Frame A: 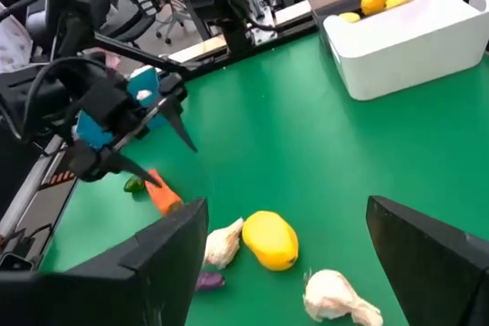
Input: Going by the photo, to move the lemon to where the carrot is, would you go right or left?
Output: left
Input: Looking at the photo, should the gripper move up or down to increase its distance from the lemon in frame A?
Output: up
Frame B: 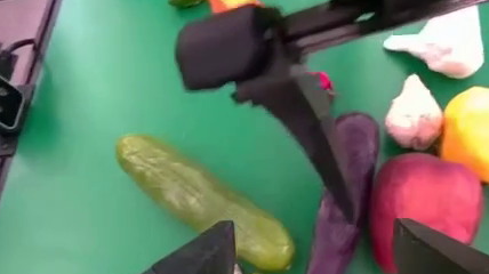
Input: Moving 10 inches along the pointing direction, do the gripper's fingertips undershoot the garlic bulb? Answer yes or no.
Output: No.
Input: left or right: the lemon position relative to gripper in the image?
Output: right
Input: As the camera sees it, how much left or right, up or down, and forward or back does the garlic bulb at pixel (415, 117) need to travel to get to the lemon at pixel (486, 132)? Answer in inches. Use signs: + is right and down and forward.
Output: [1.4, 0.5, -1.0]
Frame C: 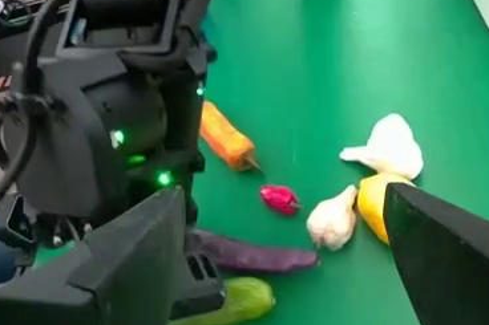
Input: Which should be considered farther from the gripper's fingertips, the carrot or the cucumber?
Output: carrot
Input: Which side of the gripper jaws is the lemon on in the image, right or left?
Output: right
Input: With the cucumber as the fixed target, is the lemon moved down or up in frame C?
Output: down
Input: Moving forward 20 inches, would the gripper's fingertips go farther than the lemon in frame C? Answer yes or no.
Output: Yes.
